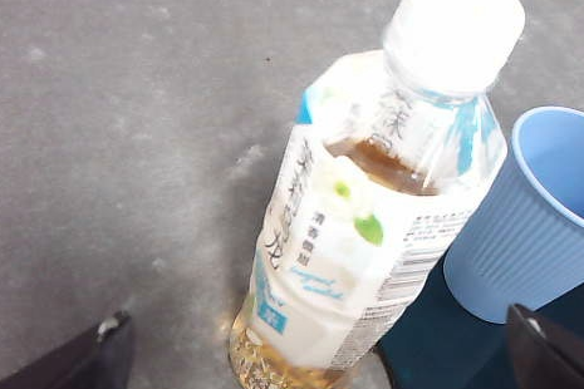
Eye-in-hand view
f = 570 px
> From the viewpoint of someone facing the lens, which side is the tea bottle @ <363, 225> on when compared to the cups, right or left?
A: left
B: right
B
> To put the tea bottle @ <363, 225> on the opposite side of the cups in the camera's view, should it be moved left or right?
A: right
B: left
A
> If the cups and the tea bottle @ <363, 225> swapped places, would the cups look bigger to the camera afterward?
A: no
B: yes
B
